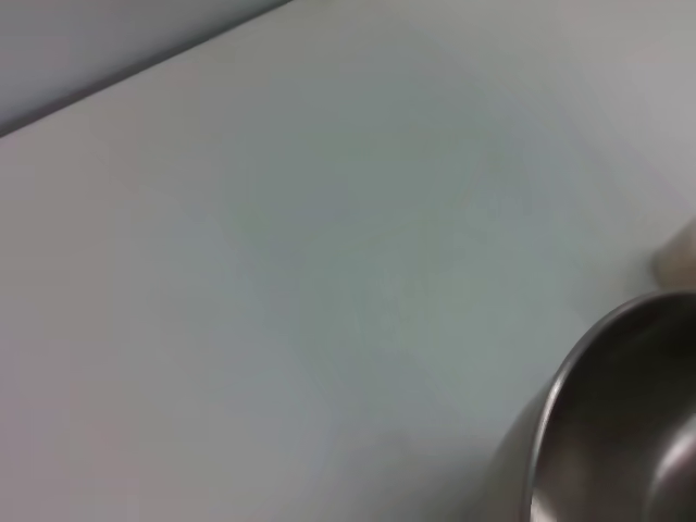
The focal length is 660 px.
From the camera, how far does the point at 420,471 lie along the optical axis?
0.281 metres

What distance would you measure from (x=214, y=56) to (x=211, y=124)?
0.167 feet

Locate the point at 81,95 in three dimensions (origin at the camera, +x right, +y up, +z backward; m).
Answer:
(-0.131, 0.085, -0.338)

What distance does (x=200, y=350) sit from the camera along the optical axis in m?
0.282

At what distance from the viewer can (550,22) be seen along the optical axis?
18.91 inches

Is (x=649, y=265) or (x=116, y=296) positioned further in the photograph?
(x=649, y=265)

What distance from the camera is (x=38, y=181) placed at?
0.992 ft

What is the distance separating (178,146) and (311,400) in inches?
5.74

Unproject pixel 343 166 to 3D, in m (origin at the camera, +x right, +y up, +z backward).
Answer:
(0.001, 0.053, -0.357)

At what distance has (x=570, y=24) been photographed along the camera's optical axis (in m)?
0.485

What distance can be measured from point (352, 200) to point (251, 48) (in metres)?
0.115

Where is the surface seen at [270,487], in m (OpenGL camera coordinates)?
(-0.028, -0.088, -0.261)

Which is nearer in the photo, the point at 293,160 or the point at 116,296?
the point at 116,296

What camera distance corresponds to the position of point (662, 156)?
0.429 metres

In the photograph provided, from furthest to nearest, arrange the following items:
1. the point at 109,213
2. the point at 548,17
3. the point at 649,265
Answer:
1. the point at 548,17
2. the point at 649,265
3. the point at 109,213

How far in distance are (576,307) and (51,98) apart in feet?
0.941

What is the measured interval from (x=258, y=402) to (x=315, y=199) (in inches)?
4.47

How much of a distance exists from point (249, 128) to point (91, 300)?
12.7 cm

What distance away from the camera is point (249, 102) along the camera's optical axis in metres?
0.363

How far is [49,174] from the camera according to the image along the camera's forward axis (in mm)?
306

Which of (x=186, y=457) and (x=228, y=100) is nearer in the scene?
(x=186, y=457)

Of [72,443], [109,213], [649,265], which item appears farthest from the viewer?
[649,265]

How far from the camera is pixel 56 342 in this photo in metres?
0.268
